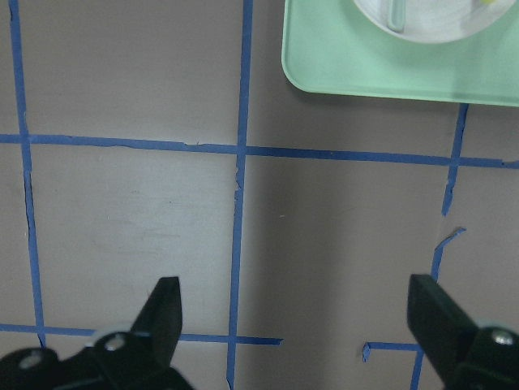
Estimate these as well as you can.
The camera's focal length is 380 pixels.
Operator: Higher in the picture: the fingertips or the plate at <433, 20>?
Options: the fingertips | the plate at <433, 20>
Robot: the plate at <433, 20>
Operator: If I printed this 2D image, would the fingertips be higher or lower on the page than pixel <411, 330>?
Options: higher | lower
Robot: higher
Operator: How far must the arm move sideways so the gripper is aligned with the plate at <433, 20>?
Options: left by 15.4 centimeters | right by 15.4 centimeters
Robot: right by 15.4 centimeters
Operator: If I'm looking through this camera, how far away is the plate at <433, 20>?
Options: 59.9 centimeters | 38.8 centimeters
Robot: 38.8 centimeters
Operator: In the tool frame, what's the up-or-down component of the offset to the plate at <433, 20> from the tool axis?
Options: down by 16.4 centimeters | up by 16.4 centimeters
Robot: up by 16.4 centimeters
